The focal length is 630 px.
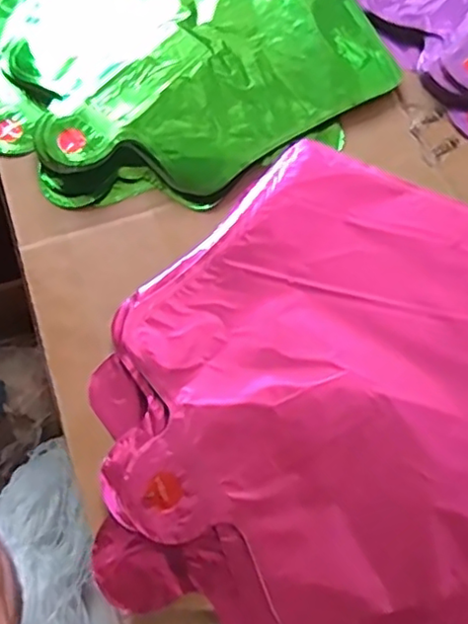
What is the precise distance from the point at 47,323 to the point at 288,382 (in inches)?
4.93

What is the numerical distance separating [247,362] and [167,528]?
0.271 ft

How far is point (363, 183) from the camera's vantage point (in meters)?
0.362

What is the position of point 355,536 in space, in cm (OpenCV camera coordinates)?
(5.2, 9.6, 29.7)

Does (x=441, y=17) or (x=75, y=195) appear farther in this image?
(x=441, y=17)

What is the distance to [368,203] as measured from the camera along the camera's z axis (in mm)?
356

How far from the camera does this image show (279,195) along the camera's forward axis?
348 millimetres

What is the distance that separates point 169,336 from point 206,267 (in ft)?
0.143

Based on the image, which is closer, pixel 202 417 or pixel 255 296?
pixel 202 417

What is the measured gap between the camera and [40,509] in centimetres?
43.2

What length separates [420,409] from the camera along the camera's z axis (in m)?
0.319

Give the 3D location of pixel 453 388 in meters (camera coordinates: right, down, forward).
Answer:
(0.107, 0.036, 0.326)

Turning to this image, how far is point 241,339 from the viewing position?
320mm

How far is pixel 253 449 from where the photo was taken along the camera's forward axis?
0.978 ft

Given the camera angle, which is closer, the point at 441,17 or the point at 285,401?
the point at 285,401

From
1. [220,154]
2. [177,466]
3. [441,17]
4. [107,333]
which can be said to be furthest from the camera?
[441,17]

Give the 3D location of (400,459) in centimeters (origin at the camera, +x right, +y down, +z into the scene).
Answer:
(7.5, 6.6, 30.8)

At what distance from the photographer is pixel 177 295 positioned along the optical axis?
321 mm

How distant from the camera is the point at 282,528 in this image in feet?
0.958

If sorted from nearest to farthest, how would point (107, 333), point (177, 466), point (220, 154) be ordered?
point (177, 466)
point (107, 333)
point (220, 154)

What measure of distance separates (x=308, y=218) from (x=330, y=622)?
0.624 ft

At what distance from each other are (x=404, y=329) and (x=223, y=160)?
13.5 centimetres

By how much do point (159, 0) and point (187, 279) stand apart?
0.711 ft
